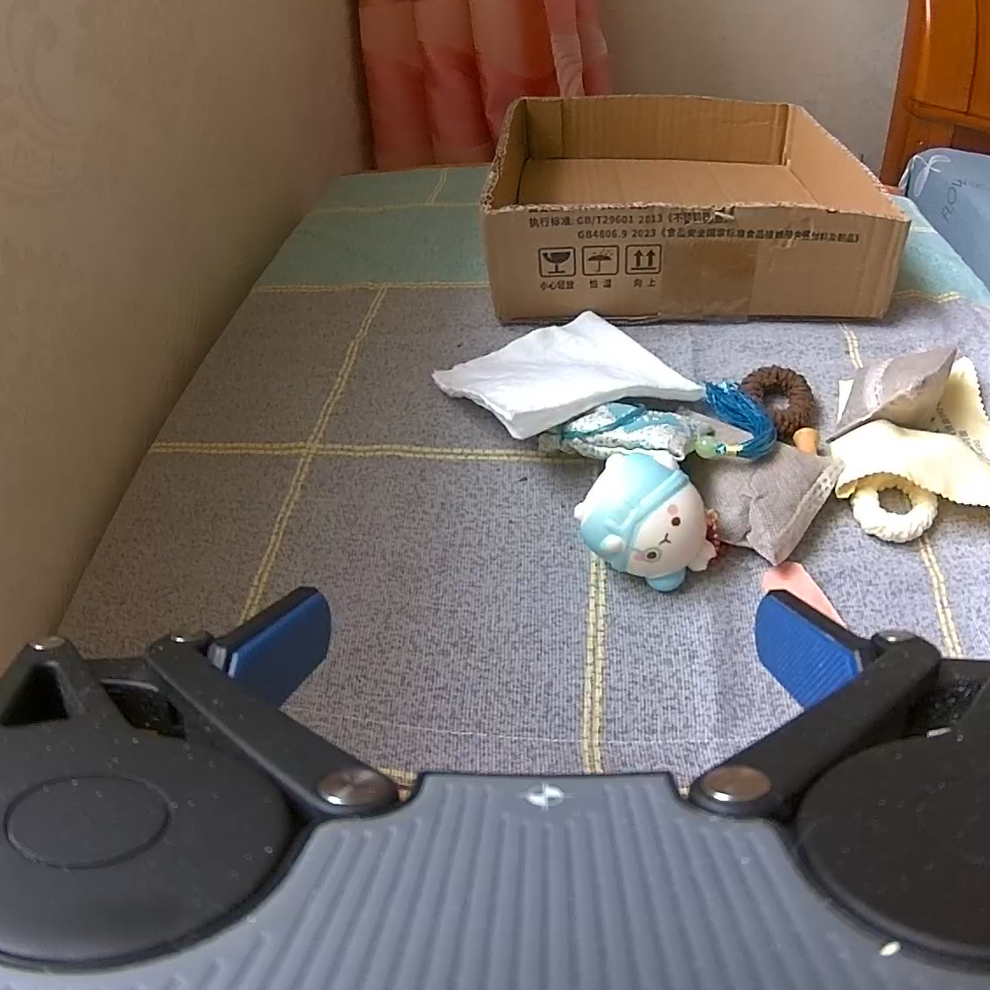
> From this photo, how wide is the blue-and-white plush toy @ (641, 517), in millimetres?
About 44 mm.
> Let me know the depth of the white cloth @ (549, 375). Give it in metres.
About 0.312 m.
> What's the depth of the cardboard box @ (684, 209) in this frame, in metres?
About 0.330 m.
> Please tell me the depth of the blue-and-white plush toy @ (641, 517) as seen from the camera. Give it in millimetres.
About 235 mm.
